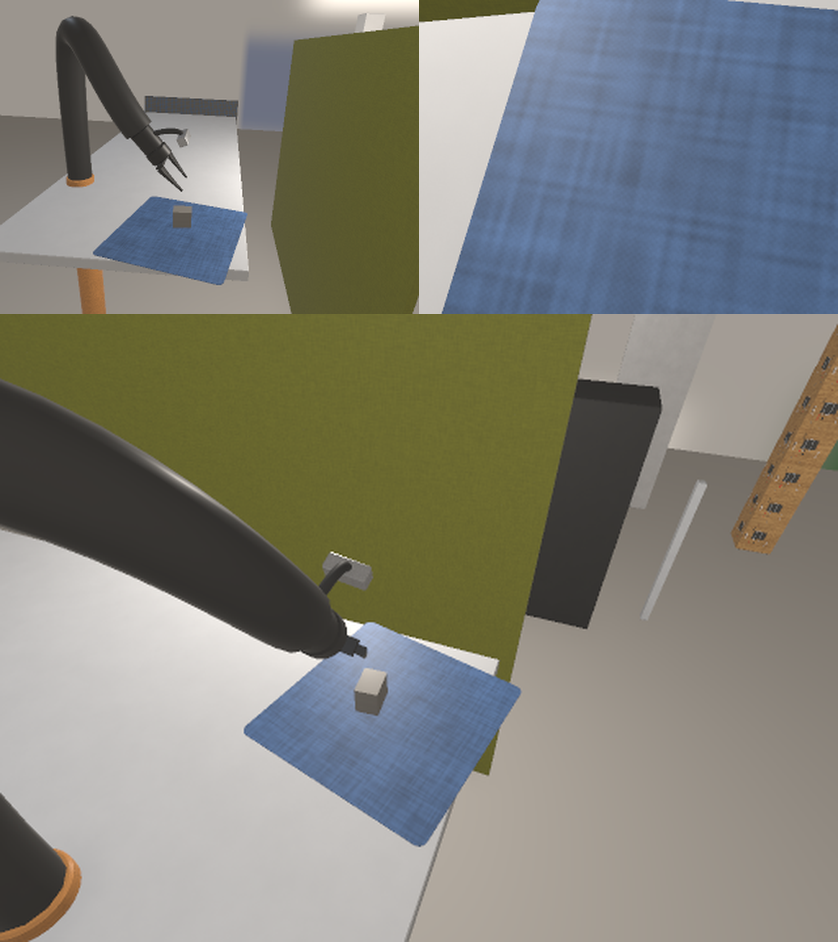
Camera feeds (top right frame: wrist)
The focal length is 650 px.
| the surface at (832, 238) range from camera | 22.2 centimeters |
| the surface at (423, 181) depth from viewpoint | 25.2 centimeters |
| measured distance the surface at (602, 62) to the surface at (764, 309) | 11.3 centimeters |
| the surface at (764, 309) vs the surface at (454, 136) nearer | the surface at (764, 309) |
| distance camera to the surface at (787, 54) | 25.2 centimeters |
